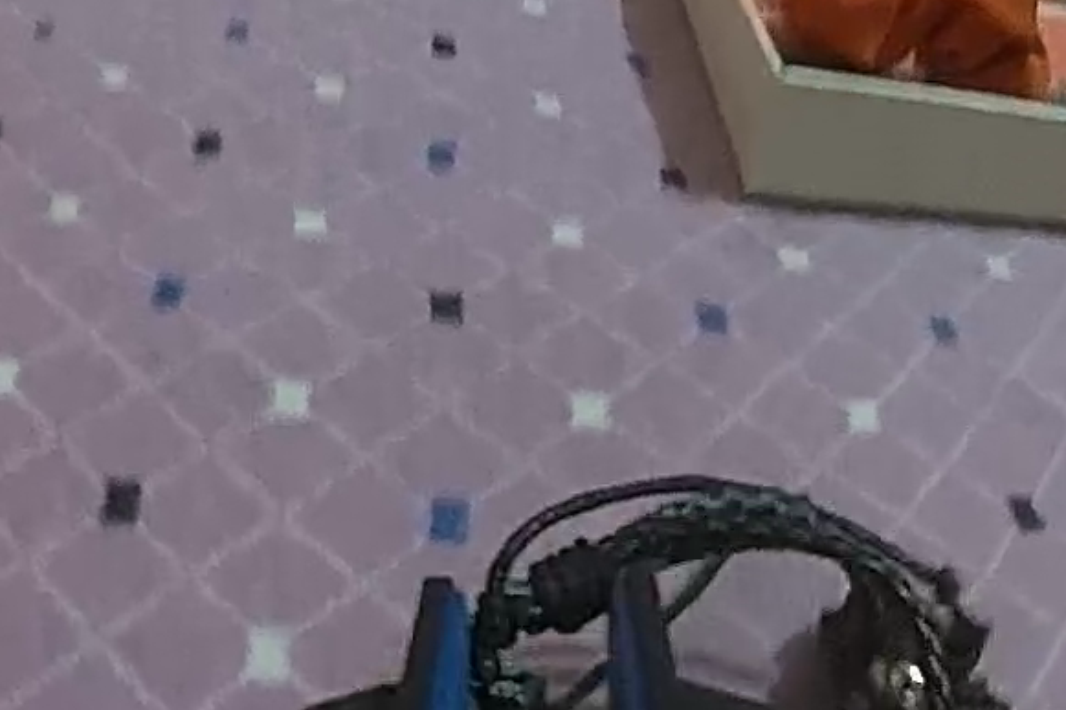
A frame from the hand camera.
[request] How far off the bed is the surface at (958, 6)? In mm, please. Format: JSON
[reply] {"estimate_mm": 38}
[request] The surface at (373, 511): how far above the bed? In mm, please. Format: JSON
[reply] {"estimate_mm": 0}
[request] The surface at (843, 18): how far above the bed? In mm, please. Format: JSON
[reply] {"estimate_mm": 22}
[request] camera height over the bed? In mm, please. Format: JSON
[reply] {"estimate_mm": 152}
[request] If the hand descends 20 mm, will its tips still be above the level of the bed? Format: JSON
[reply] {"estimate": true}
